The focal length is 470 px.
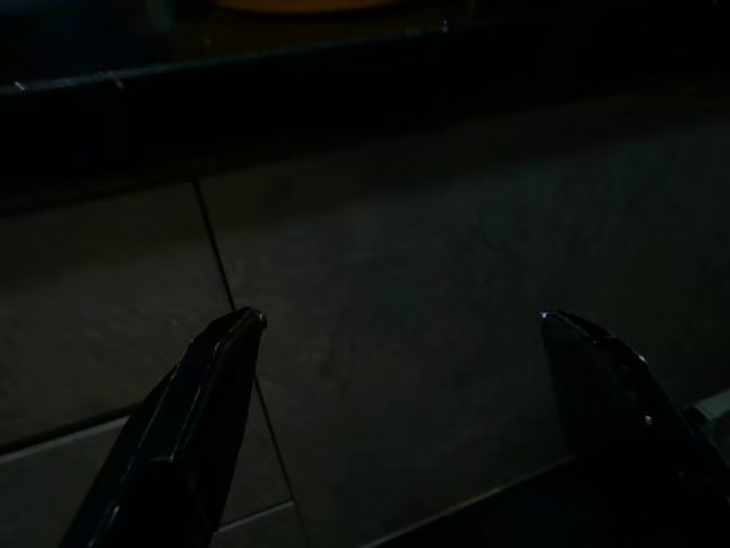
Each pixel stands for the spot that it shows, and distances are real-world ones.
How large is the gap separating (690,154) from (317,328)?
38.6cm

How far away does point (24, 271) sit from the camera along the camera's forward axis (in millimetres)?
267

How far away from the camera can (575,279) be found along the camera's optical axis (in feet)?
1.549

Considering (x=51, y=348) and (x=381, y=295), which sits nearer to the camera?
(x=51, y=348)

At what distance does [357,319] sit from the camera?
396 mm

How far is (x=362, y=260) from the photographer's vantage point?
362 mm

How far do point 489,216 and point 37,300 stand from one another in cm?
32.5

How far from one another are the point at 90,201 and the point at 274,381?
0.684 feet

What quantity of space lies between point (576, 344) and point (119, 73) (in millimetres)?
221

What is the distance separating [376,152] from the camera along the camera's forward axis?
12.14 inches

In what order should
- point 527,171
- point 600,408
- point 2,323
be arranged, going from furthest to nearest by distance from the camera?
point 527,171
point 2,323
point 600,408

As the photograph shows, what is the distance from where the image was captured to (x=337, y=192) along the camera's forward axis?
31.6 centimetres

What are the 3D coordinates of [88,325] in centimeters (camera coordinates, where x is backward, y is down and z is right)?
(-30.4, 3.8, -18.5)

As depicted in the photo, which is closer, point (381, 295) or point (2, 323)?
point (2, 323)

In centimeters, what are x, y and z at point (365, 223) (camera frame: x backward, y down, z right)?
(-34.1, -3.3, -0.3)

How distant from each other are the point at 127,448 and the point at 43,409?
0.333 metres

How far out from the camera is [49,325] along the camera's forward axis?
0.293m

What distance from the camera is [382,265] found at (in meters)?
0.373

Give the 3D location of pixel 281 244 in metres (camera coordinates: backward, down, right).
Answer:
(-0.325, -0.017, -0.062)

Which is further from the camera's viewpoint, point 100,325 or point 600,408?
point 100,325

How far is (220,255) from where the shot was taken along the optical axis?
12.27 inches

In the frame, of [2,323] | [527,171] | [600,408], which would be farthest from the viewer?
[527,171]

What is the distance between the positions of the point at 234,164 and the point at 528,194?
240 mm
